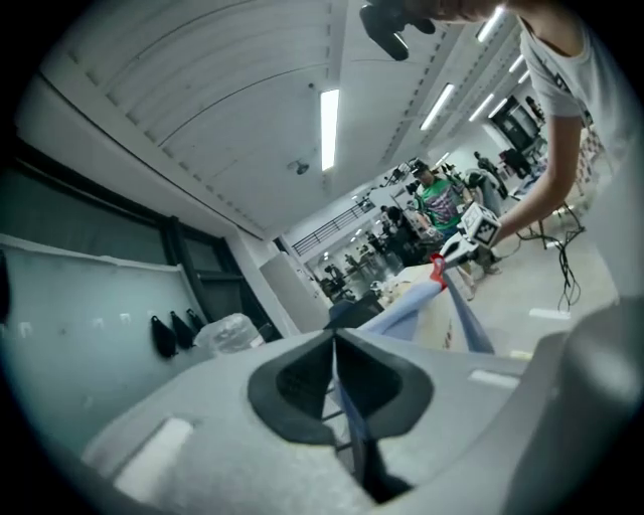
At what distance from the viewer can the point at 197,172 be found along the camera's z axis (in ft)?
4.08

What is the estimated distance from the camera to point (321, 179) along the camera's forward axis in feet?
9.61

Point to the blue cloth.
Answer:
[347, 402]

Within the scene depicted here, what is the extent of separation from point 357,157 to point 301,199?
1537 millimetres

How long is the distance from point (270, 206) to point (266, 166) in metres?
1.01

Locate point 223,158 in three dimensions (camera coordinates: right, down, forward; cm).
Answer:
(-119.8, -108.1, 133.5)

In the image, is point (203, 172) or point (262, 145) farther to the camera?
point (262, 145)

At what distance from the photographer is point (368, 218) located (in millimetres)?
4189

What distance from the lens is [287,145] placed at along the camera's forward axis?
5.703ft

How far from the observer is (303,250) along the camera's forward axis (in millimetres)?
4074

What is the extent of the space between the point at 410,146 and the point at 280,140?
348.9 centimetres

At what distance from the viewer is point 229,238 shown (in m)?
1.99

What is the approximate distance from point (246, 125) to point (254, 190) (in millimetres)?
1075

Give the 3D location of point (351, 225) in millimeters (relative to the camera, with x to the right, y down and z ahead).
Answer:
(598, -791, 4153)

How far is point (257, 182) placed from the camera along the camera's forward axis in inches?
79.71

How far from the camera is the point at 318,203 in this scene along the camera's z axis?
3.50 m

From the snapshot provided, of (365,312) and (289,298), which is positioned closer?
(365,312)

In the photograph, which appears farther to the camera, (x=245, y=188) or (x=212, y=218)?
(x=245, y=188)
